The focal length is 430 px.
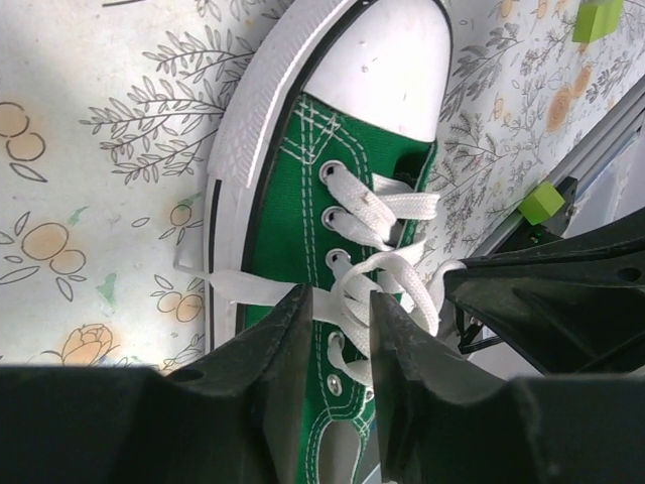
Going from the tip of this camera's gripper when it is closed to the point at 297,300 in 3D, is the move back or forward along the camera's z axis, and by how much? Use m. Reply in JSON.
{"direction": "back", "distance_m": 0.023}

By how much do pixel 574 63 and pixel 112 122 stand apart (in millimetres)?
356

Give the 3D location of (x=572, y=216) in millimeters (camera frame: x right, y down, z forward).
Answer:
(285, -29, 473)

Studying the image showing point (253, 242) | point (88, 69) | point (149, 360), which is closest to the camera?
point (88, 69)

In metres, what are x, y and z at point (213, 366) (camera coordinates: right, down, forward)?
(-0.020, 0.023, 0.081)

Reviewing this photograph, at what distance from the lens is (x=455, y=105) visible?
25.3 cm

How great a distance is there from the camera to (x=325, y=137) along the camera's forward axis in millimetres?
147

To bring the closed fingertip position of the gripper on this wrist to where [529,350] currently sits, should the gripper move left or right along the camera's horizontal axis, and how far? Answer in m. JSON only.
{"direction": "right", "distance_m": 0.094}

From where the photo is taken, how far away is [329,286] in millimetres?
170

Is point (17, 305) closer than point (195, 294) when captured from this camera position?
Yes

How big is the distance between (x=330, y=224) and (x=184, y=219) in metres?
0.055

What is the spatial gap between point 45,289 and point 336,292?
9.4 centimetres

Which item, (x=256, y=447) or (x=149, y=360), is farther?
(x=149, y=360)

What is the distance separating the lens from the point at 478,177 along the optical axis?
305 mm

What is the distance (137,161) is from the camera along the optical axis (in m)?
0.146

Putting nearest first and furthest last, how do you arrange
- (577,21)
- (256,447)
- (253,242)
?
(256,447)
(253,242)
(577,21)

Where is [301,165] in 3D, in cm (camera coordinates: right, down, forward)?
(-0.7, -2.6, 15.0)

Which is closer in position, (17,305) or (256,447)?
(256,447)

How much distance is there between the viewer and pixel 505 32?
0.847 ft

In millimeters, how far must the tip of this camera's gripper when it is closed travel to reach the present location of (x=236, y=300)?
43

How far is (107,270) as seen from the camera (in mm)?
154

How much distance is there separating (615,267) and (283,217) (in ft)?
0.463

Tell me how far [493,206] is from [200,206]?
0.253 metres

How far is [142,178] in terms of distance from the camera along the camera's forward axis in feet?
0.491

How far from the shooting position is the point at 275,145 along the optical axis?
14.7cm

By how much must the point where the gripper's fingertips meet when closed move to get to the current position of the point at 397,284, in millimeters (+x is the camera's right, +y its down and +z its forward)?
(22, -4, 16)

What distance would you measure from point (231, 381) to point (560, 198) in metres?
0.398
